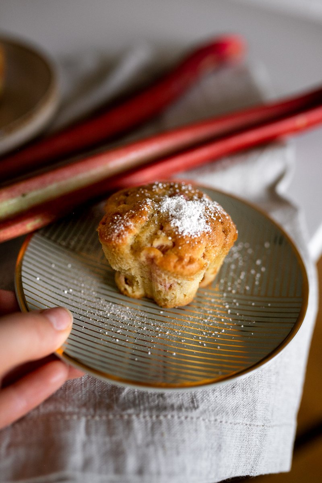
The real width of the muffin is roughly 64 mm.
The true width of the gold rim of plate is 135 mm.
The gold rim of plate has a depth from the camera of 287 mm.
